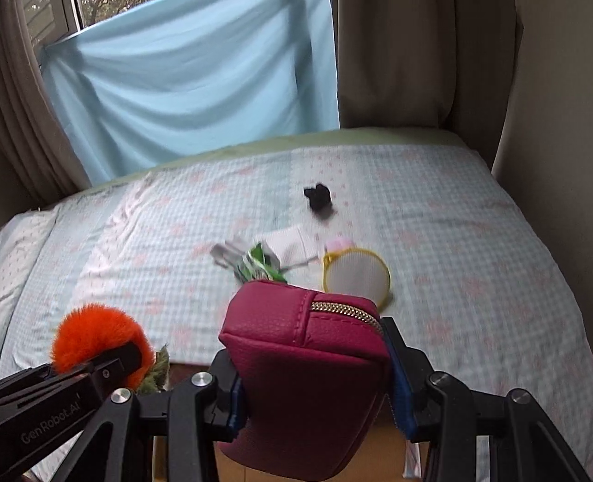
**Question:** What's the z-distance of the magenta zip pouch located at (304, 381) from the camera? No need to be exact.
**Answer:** 84 millimeters.

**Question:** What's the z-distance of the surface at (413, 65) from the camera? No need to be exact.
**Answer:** 660 millimeters.

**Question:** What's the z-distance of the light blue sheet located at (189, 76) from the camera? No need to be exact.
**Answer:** 890 millimeters.

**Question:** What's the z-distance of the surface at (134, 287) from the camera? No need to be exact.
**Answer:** 553 millimeters.

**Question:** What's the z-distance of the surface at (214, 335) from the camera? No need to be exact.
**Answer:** 456 millimeters.

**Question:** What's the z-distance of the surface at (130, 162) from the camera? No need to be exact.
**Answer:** 1137 millimeters.

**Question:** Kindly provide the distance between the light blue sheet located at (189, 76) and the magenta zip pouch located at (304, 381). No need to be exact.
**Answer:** 1126 millimeters.

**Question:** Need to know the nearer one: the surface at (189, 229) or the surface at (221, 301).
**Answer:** The surface at (221, 301).

